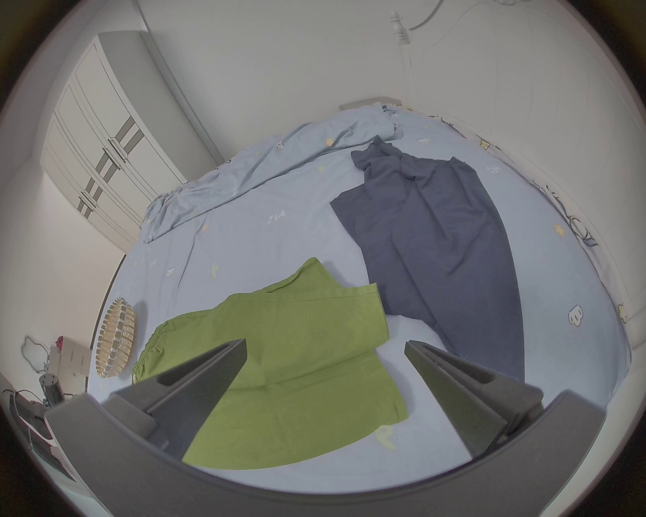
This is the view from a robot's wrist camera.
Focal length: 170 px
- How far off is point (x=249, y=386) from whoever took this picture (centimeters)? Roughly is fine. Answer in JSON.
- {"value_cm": 19}
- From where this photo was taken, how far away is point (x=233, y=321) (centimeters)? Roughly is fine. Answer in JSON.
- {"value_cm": 24}
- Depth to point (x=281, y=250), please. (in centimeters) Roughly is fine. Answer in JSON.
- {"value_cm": 35}
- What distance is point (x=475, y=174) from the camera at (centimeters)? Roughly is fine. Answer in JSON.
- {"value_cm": 31}
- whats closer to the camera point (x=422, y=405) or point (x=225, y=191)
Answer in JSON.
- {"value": "point (x=422, y=405)"}
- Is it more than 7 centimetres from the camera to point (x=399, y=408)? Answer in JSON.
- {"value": true}
